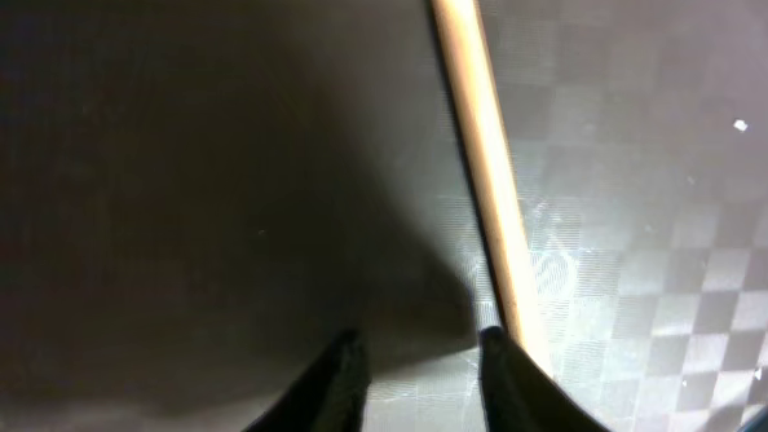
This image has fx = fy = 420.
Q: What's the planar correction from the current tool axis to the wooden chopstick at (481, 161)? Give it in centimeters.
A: 1.4 to the right, then 4.1 up
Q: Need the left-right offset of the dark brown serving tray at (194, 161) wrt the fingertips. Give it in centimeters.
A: 4.2 to the left
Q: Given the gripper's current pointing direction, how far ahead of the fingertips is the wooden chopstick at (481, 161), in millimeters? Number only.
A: 12
